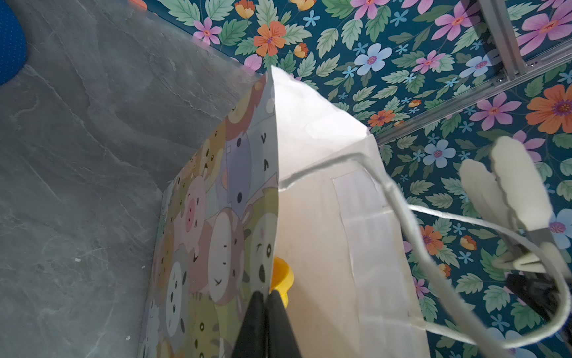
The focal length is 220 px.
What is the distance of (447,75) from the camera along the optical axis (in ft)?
2.15

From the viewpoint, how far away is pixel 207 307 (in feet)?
0.41

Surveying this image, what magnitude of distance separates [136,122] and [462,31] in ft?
2.31

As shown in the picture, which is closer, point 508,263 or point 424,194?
point 508,263

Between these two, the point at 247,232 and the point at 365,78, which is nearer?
the point at 247,232

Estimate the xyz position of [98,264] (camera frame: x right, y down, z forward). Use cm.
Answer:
(-22.5, 9.6, 24.8)

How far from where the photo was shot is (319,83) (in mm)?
626

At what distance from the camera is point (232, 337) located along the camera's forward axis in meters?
0.10

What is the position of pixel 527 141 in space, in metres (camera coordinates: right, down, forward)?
(0.622, -0.090, 0.622)

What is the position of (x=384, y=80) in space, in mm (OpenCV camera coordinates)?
(274, -260, 644)

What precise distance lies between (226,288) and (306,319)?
0.307 feet

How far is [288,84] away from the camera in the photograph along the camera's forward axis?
0.471 feet

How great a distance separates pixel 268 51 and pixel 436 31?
385 millimetres

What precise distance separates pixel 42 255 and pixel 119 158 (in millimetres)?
131

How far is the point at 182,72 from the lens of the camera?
40.4cm

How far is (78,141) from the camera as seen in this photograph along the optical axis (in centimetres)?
26.7

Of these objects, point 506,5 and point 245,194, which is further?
point 506,5

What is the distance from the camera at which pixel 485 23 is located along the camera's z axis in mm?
520

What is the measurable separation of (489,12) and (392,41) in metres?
0.17

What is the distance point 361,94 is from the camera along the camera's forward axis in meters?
0.68

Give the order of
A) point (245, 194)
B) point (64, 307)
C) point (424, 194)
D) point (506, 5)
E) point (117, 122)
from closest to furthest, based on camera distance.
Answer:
point (245, 194) → point (64, 307) → point (117, 122) → point (506, 5) → point (424, 194)

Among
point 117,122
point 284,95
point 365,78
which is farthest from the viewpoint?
point 365,78

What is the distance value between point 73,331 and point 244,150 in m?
0.28
